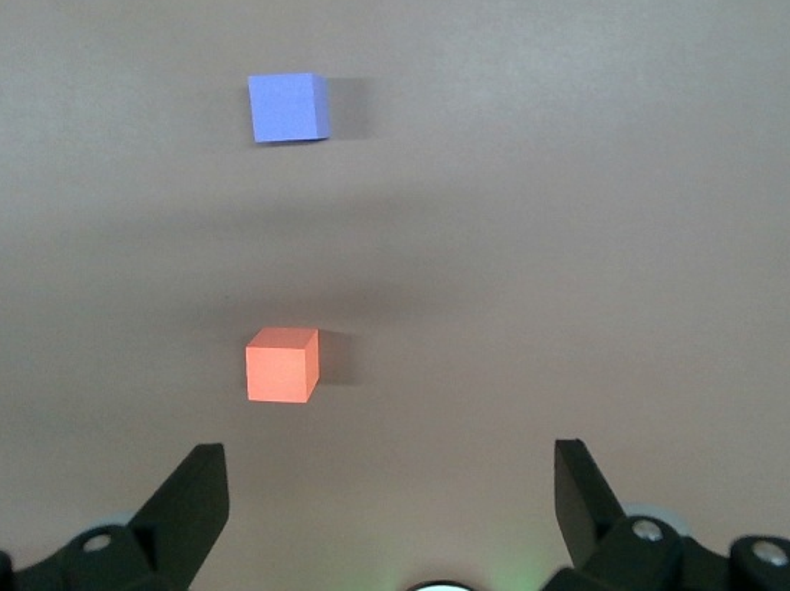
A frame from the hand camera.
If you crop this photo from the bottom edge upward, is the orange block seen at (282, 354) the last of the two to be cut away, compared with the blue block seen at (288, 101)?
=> No
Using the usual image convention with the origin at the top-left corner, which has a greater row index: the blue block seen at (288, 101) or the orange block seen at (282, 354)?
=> The orange block
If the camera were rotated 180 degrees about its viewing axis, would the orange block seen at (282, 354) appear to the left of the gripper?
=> No
